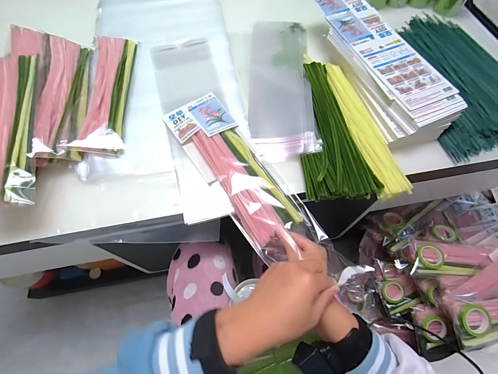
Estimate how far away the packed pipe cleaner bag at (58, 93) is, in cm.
49.3
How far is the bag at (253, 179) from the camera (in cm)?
44.8
